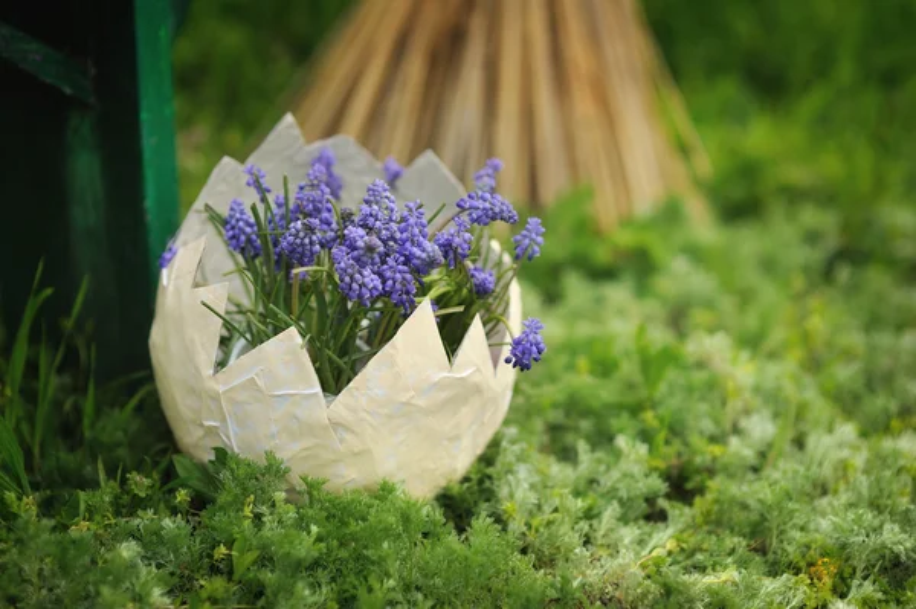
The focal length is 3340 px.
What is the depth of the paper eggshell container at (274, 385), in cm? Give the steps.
Edge pixels: (291, 114), (291, 480)
Physical size ≈ 20.1 cm
Size in pixels = 480 − 114 = 366 px
Distance = focal length × physical size / size in pixels = 3340 × 20.1 / 366 = 183.4 cm
